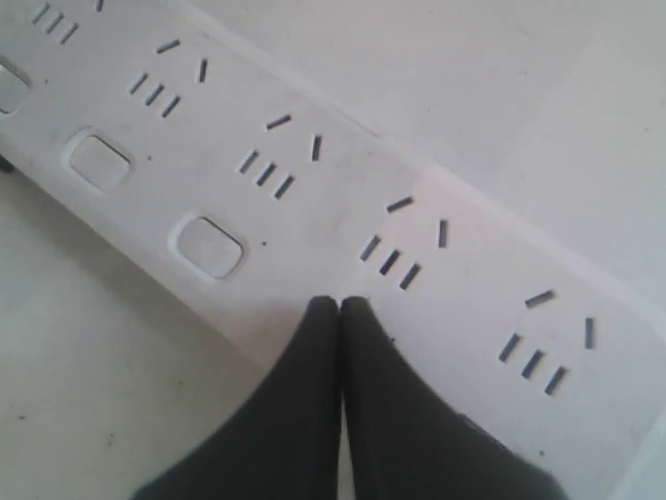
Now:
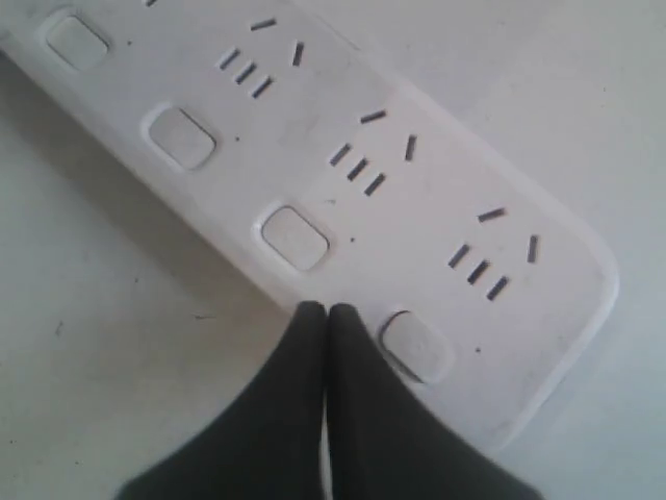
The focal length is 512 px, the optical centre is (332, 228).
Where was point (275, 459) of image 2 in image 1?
on the gripper
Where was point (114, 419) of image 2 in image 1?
out of view
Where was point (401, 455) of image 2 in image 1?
on the gripper
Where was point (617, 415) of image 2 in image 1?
out of view
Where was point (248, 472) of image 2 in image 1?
on the gripper
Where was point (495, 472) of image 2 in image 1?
on the gripper
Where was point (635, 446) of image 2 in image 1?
out of view
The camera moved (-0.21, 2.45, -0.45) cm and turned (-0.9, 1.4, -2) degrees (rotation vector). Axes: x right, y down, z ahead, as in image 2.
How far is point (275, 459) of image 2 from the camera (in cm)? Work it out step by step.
Same point in image 1: it moves with the camera, so can't triangulate
Depth by eye ≈ 6.7 cm
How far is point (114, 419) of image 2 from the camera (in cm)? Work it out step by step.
Same point in image 1: out of view, so can't triangulate
Depth by eye ≈ 15.5 cm
